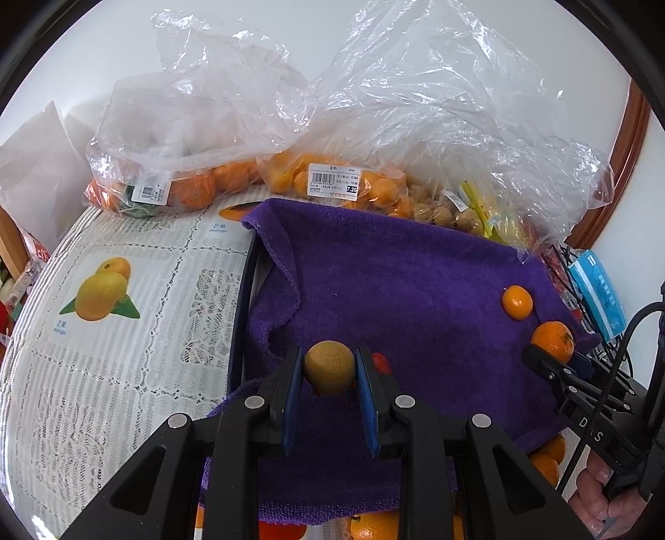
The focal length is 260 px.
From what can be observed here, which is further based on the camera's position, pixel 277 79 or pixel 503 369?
pixel 503 369

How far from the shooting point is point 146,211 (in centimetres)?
19.1

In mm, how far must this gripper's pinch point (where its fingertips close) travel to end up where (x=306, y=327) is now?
37

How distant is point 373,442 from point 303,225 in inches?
6.70

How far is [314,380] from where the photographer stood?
0.349ft

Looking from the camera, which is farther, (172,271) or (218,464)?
(172,271)

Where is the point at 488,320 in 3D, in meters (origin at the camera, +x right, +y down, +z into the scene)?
(0.150, 0.030, 0.204)

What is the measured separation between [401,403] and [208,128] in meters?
0.193

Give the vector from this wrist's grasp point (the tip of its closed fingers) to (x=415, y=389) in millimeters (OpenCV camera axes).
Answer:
(57, 31, 20)

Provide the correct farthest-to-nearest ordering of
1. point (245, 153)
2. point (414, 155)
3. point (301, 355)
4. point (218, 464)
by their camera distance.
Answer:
point (414, 155)
point (245, 153)
point (301, 355)
point (218, 464)

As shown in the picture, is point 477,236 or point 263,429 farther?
point 477,236

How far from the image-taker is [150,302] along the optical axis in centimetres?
15.2

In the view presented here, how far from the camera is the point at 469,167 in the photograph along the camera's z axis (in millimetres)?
224

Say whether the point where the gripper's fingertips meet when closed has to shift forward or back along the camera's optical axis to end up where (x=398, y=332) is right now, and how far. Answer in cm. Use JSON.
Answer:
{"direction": "forward", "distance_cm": 4.6}

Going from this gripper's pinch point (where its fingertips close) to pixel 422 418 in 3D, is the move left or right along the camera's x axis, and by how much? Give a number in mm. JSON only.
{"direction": "right", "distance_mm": 29}

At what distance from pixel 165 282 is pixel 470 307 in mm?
259

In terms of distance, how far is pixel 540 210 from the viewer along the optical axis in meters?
0.178

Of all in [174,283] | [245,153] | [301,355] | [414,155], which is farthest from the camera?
[414,155]

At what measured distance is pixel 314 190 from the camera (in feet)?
0.849

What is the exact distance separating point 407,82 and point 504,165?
15.9cm

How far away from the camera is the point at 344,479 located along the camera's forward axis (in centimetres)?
10.7

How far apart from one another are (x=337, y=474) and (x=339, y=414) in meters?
0.036

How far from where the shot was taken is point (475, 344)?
18.3 cm

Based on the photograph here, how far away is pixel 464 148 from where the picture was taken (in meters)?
0.199

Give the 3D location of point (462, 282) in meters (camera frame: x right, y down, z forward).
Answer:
(0.134, -0.006, 0.230)

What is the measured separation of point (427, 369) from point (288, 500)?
124mm

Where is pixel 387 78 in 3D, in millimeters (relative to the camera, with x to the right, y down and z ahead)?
(34, -119, 105)
